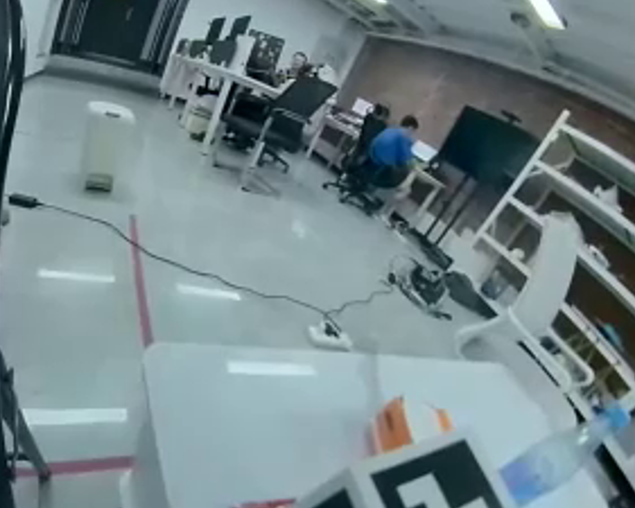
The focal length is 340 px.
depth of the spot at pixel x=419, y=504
0.1 m.
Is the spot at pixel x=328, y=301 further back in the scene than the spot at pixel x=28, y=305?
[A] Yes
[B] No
[A]
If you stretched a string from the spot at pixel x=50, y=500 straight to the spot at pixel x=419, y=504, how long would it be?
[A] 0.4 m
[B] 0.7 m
[B]
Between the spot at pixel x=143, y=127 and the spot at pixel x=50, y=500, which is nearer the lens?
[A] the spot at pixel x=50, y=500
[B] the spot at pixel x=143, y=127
[A]
